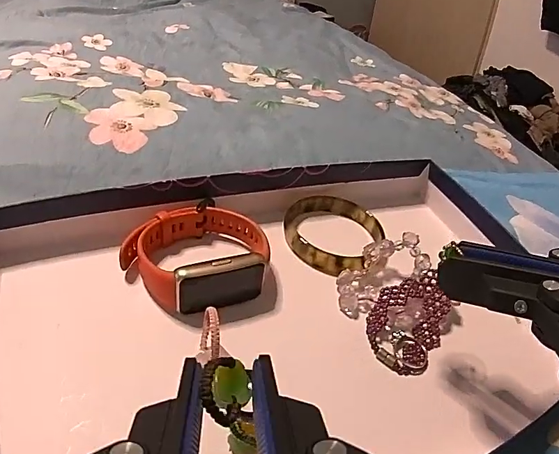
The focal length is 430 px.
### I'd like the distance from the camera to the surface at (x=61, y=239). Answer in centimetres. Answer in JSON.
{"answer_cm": 20.5}

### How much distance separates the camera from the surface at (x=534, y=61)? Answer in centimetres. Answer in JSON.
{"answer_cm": 149.1}

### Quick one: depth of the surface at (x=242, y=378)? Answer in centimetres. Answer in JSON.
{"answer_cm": 12.4}

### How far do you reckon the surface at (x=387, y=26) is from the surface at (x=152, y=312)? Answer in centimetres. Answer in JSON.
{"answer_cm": 257.9}

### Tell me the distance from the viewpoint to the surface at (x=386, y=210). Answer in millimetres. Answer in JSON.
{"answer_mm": 294}

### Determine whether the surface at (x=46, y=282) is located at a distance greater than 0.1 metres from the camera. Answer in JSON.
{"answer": true}

